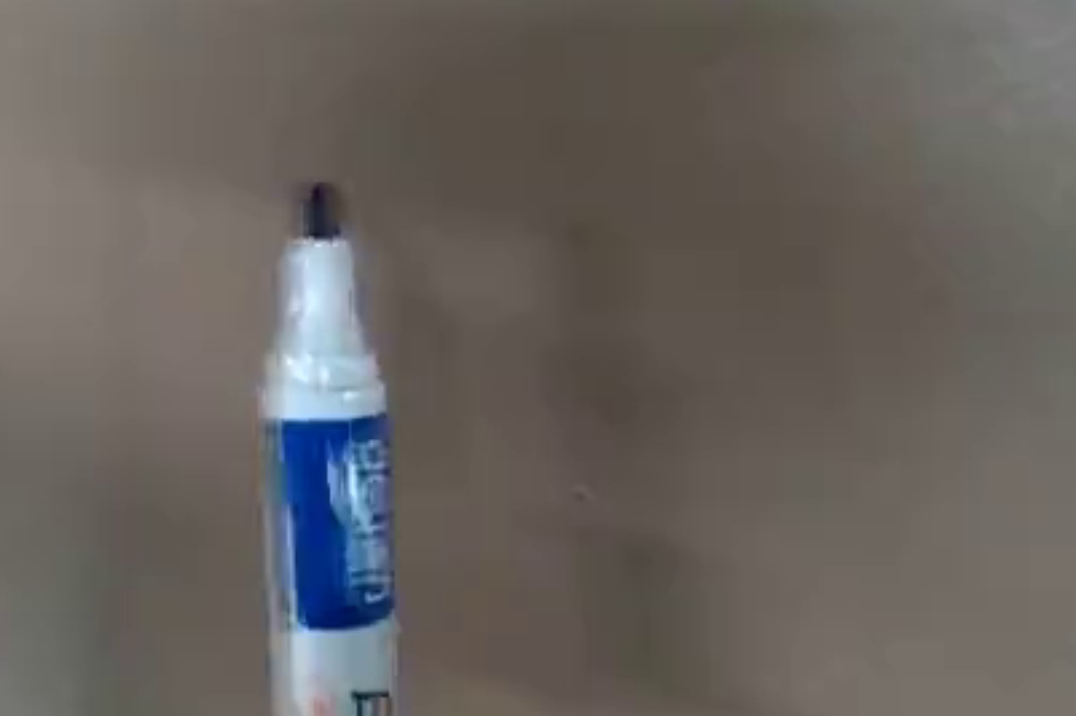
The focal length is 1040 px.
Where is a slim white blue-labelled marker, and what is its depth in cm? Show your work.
Position in the image: (326, 403)
Edges: (273, 625), (393, 622)
Size in pixels = √((393 - 273)² + (625 - 622)²) = 120 px
True size ≈ 1.5 cm
Distance = focal length × true size / size in pixels = 1040 × 1.5 / 120 = 13.0 cm
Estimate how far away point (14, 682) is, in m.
0.24
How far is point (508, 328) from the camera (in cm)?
17.2
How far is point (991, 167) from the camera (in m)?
0.14
